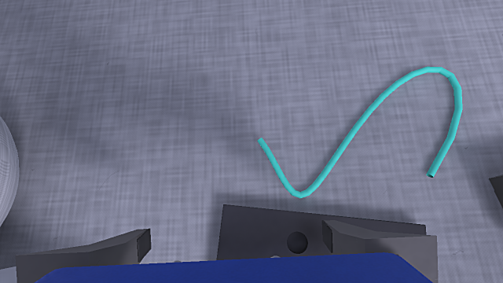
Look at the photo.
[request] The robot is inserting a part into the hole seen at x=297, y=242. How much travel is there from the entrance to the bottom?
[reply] 0.4 inches
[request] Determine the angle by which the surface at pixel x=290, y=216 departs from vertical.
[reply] 90°
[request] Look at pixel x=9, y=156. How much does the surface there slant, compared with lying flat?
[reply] 66°
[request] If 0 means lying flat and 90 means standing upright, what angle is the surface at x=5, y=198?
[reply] 62°
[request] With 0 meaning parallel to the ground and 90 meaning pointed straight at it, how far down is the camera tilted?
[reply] 74°
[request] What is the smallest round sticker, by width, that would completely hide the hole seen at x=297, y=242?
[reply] 0.6 inches
